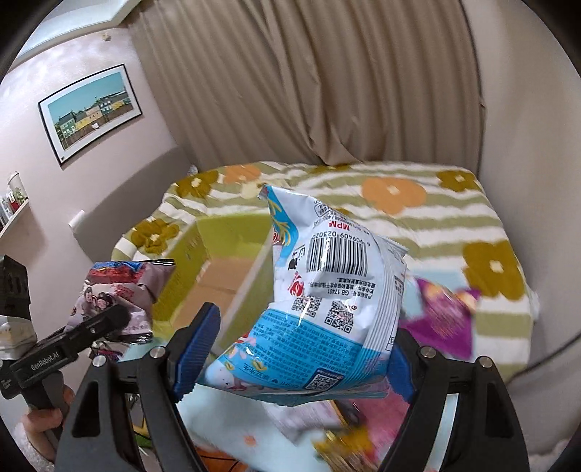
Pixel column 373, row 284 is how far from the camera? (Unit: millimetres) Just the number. 95
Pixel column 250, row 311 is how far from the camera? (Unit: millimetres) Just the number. 351
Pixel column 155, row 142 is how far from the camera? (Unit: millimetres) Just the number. 1328
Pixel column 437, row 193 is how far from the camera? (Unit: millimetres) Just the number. 793
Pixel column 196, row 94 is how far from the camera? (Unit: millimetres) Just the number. 1177
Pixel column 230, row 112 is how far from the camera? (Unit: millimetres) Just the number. 1277
